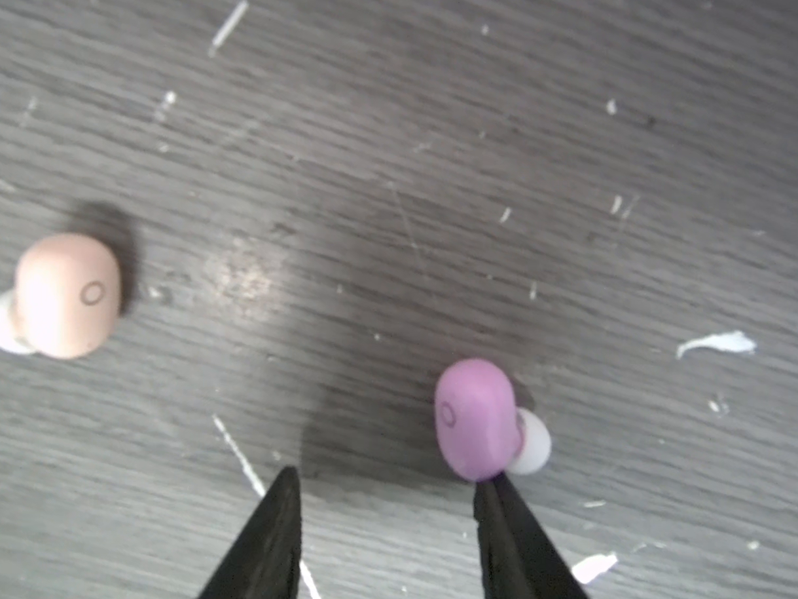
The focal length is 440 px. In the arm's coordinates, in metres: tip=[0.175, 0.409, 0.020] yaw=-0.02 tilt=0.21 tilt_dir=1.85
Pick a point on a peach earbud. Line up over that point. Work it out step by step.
Peach earbud: pixel (67, 294)
Where the gripper would land: (389, 465)
Offset right in the picture ≈ -0.055 m
Offset up in the picture ≈ 0.045 m
Picture right, in the arm's axes = (cos(yaw), sin(yaw)) = (cos(-0.02), sin(-0.02)) = (1.000, -0.020)
Picture up, in the arm's axes = (-sin(yaw), cos(yaw)) = (0.020, 1.000)
Move = offset right × picture right + offset up × picture up = -0.055 × (1.000, -0.020) + 0.045 × (0.020, 1.000) = (-0.054, 0.046) m
New position = tip + move = (0.175, 0.409) + (-0.054, 0.046) = (0.121, 0.455) m
Length of the move = √((-0.054)² + 0.046²) = 0.071 m
Lined up to begin with (within 0.02 m)? 0.071 ≥ 0.02, so no
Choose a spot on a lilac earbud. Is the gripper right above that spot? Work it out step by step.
Lilac earbud: pixel (474, 419)
Where the gripper would land: (389, 465)
Offset right in the picture ≈ 0.018 m
Offset up in the picture ≈ 0.018 m
Picture right, in the arm's axes = (cos(yaw), sin(yaw)) = (cos(-0.02), sin(-0.02)) = (1.000, -0.020)
Picture up, in the arm's axes = (-sin(yaw), cos(yaw)) = (0.020, 1.000)
Move = offset right × picture right + offset up × picture up = 0.018 × (1.000, -0.020) + 0.018 × (0.020, 1.000) = (0.018, 0.018) m
New position = tip + move = (0.175, 0.409) + (0.018, 0.018) = (0.193, 0.427) m
Length of the move = √(0.018² + 0.018²) = 0.025 m
Lined up (within 0.02 m)? 0.025 ≥ 0.02, so no
